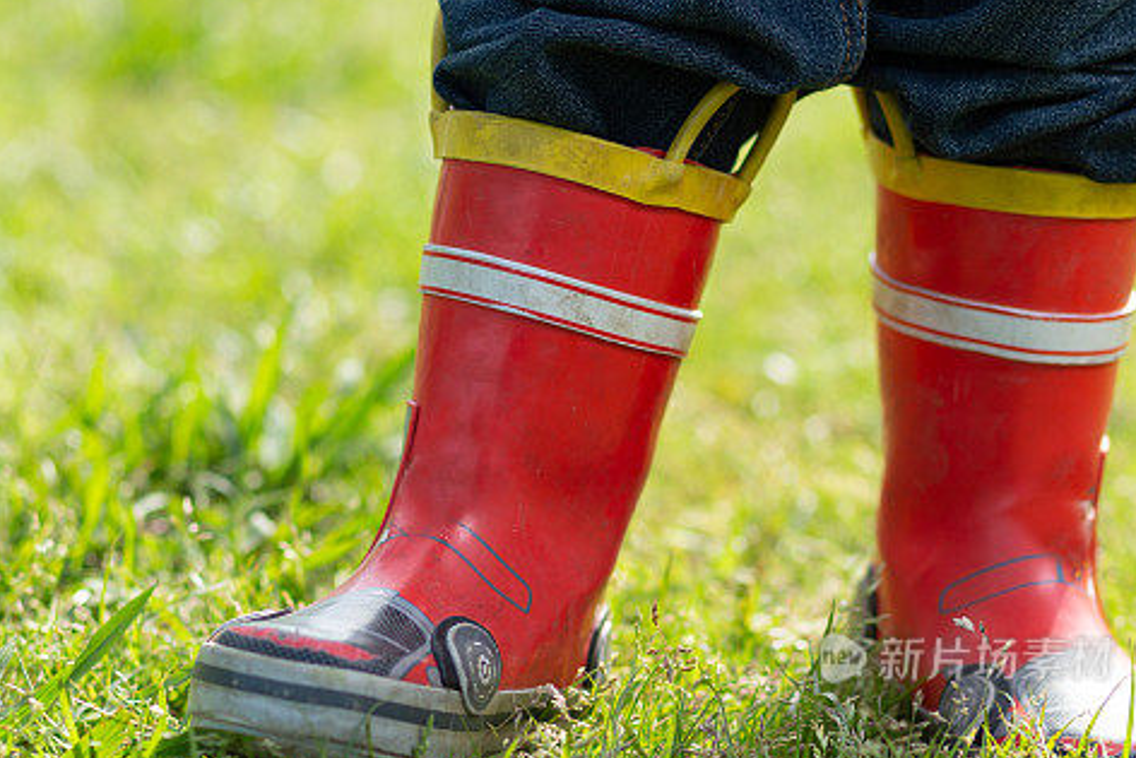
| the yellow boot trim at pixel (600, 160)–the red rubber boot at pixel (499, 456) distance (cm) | 10.0 |
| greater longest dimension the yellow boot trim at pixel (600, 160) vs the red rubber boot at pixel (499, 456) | red rubber boot |
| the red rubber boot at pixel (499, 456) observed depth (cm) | 85.4 |
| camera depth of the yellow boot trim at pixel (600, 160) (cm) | 83.2 |
